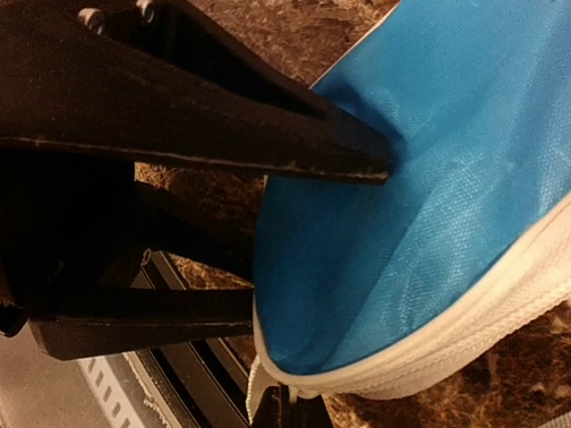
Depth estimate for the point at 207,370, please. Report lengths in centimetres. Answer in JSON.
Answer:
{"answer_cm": 15.2}
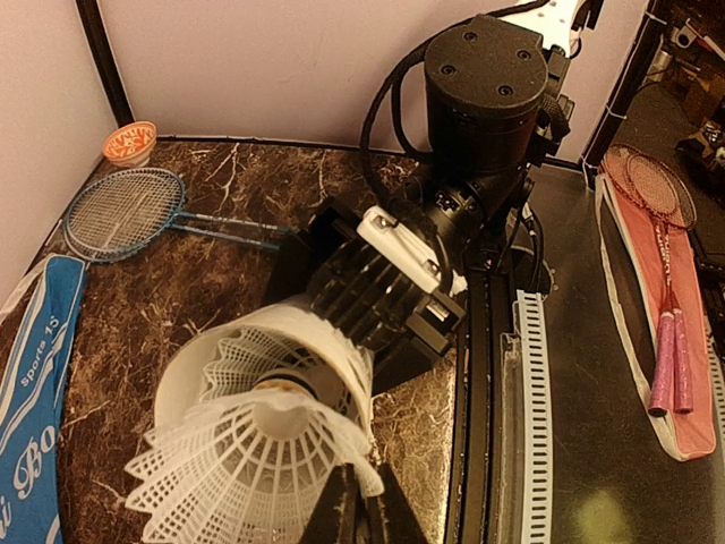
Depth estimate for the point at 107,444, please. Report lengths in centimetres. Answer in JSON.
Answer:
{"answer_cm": 37.9}
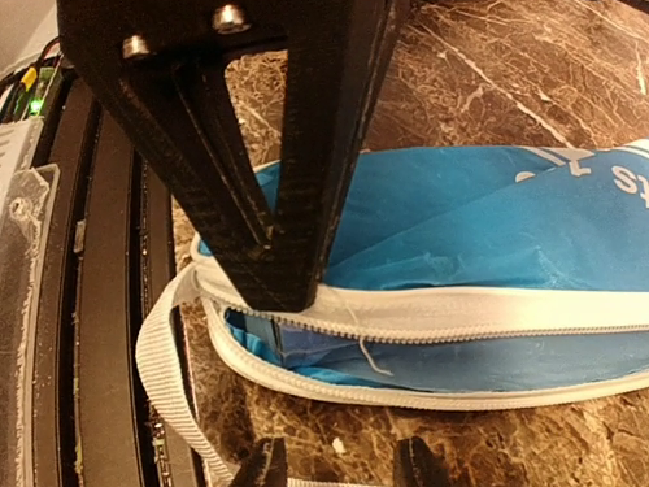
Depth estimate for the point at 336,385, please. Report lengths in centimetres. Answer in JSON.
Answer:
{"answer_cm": 11.6}
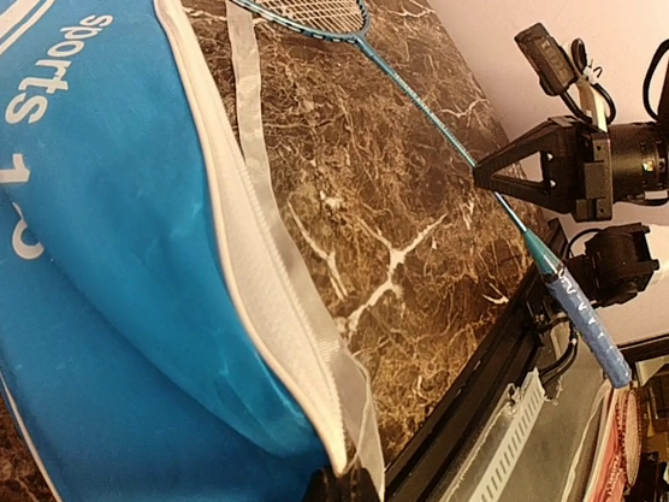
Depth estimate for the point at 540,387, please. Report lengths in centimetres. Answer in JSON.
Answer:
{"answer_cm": 41.9}
